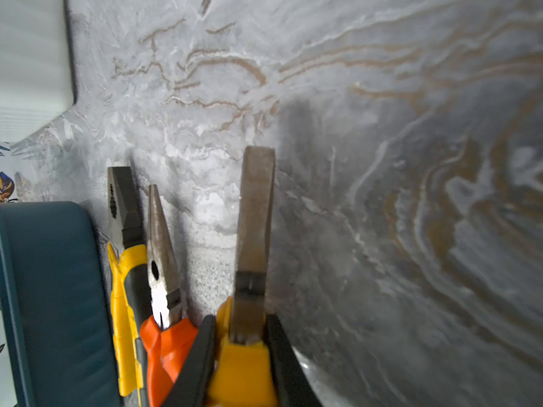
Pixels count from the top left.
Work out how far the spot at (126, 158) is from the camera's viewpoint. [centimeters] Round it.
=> 15cm
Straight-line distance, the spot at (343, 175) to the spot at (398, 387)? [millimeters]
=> 62mm
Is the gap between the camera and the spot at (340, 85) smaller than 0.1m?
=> yep
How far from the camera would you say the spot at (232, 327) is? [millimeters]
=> 71mm
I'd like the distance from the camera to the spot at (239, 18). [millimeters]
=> 87mm
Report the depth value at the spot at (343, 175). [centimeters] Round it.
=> 7cm
